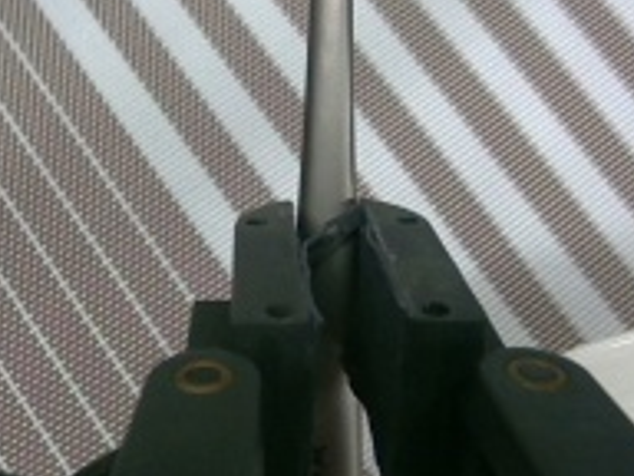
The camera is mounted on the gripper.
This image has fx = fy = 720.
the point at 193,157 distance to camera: 19.9 cm
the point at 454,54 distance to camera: 21.0 cm
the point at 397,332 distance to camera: 7.7 cm
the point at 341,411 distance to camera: 9.6 cm
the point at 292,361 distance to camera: 7.4 cm
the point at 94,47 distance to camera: 20.0 cm
